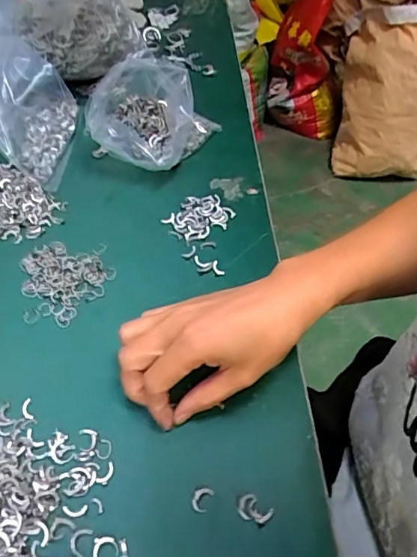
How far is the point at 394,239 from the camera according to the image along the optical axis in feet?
1.152

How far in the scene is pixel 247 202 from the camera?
46.5cm

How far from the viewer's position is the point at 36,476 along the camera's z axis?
11.55 inches

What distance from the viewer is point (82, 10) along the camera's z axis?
1.753ft

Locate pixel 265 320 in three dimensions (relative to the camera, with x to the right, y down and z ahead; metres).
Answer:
(0.034, 0.025, 0.294)

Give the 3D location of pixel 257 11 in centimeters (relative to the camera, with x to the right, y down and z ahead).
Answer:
(17.0, -91.6, 165.6)

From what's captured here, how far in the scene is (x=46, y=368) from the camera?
1.126 feet

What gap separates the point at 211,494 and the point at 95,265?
0.651 feet

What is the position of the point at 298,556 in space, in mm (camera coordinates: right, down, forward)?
(50, 155, 278)

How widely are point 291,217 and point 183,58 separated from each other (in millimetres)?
950

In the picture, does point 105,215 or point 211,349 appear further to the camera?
point 105,215

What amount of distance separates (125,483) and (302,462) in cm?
11.1

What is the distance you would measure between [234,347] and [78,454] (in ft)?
0.392

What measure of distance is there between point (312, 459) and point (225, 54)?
52.7 centimetres

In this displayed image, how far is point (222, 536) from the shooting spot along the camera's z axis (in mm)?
282

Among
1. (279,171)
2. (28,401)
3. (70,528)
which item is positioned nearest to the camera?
(70,528)

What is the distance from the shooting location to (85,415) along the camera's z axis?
322mm

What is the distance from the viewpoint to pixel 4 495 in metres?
0.285

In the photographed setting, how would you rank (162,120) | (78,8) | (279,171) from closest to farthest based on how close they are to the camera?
(162,120), (78,8), (279,171)

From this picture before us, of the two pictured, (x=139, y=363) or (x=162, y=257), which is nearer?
(x=139, y=363)

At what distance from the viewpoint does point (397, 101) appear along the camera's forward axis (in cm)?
149.7

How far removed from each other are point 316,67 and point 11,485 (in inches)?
65.70

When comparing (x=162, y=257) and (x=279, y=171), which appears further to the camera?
(x=279, y=171)
